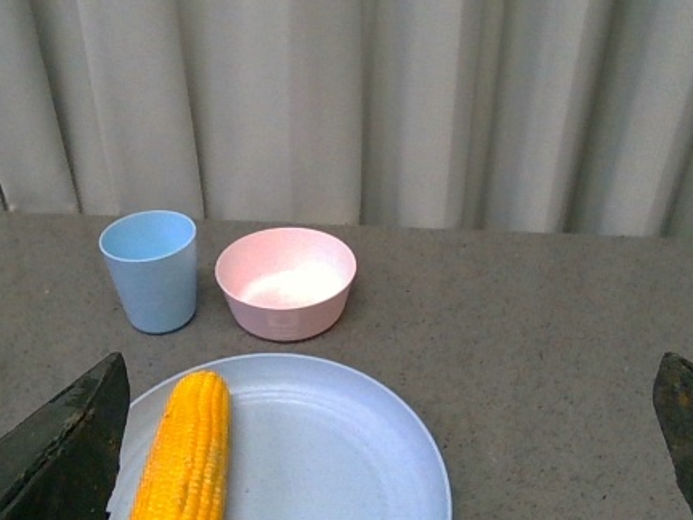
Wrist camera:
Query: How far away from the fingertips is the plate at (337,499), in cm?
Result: approximately 32.4 cm
